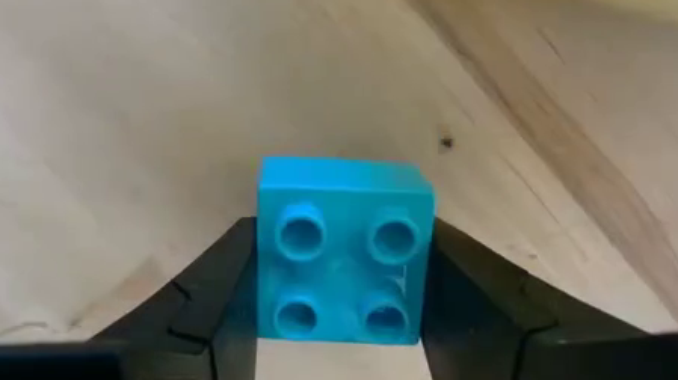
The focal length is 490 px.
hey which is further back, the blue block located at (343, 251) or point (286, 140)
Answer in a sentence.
That would be point (286, 140).
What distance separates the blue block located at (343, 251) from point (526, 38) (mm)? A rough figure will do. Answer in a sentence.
It's about 65 millimeters.
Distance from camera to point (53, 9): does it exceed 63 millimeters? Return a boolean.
true
